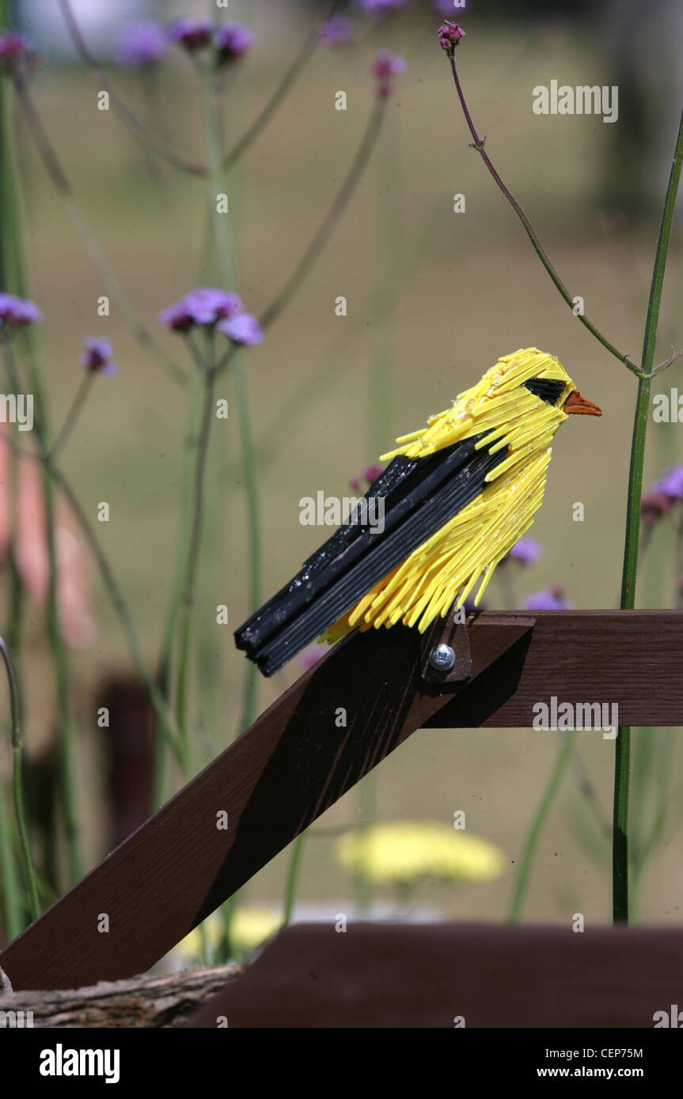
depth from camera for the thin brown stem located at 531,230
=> ~69.3 centimetres.
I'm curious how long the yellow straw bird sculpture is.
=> ~15.6 centimetres.
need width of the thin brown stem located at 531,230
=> ~0.3 centimetres.
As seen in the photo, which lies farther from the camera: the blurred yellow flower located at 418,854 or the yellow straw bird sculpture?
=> The blurred yellow flower.
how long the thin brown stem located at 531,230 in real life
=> ~14.9 centimetres.
